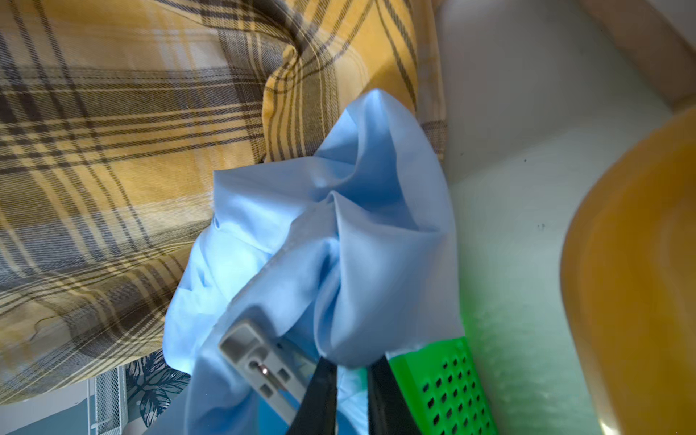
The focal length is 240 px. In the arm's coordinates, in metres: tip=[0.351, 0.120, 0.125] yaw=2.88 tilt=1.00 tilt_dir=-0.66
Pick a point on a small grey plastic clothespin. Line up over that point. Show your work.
Small grey plastic clothespin: at (259, 361)
Spot straight below the gripper: (494, 285)
Offset right in the picture ≈ -0.010 m
Offset up in the picture ≈ 0.003 m
Picture right, in the arm's axes = (cos(yaw), sin(yaw)) = (cos(2.88), sin(2.88)) = (-0.966, 0.259)
Picture up, in the arm's axes = (-sin(yaw), cos(yaw)) = (-0.259, -0.966)
Move = offset right × picture right + offset up × picture up = -0.010 × (-0.966, 0.259) + 0.003 × (-0.259, -0.966) = (0.009, -0.005) m
Target = tip + move = (0.351, 0.120) + (0.009, -0.005) = (0.360, 0.115) m
Length of the move = √(0.009² + (-0.005)²) = 0.010 m
Lined up before the move (within 0.02 m)? 0.010 < 0.02, so yes
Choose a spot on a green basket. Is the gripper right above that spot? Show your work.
Green basket: at (436, 375)
Spot straight below the gripper: (494, 285)
Offset right in the picture ≈ -0.003 m
Offset up in the picture ≈ -0.037 m
Picture right, in the arm's axes = (cos(yaw), sin(yaw)) = (cos(2.88), sin(2.88)) = (-0.966, 0.259)
Picture up, in the arm's axes = (-sin(yaw), cos(yaw)) = (-0.259, -0.966)
Move = offset right × picture right + offset up × picture up = -0.003 × (-0.966, 0.259) + (-0.037) × (-0.259, -0.966) = (0.012, 0.035) m
Target = tip + move = (0.351, 0.120) + (0.012, 0.035) = (0.363, 0.155) m
Length of the move = √(0.012² + 0.035²) = 0.037 m
Lined up (within 0.02 m)? 0.037 ≥ 0.02, so no
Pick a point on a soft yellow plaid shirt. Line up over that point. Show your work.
Soft yellow plaid shirt: at (150, 92)
Spot straight below the gripper: (494, 285)
Offset right in the picture ≈ -0.170 m
Offset up in the picture ≈ 0.121 m
Picture right, in the arm's axes = (cos(yaw), sin(yaw)) = (cos(2.88), sin(2.88)) = (-0.966, 0.259)
Picture up, in the arm's axes = (-sin(yaw), cos(yaw)) = (-0.259, -0.966)
Move = offset right × picture right + offset up × picture up = -0.170 × (-0.966, 0.259) + 0.121 × (-0.259, -0.966) = (0.133, -0.161) m
Target = tip + move = (0.351, 0.120) + (0.133, -0.161) = (0.484, -0.041) m
Length of the move = √(0.133² + (-0.161)²) = 0.209 m
Lined up before the move (within 0.02 m)? 0.209 ≥ 0.02, so no
